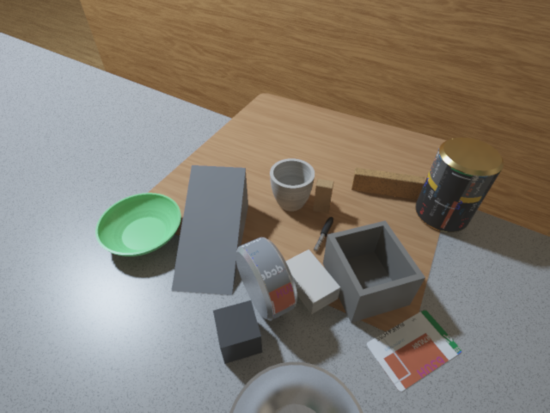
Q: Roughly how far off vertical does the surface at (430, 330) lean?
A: 90 degrees.
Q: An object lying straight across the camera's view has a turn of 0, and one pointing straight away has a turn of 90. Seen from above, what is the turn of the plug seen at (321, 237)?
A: 64 degrees.
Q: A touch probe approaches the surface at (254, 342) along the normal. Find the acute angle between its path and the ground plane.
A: 1 degree.
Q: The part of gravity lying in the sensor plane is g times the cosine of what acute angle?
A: 46 degrees.
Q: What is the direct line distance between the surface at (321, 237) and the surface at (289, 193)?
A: 3 inches.
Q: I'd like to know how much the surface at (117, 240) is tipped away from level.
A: 34 degrees.
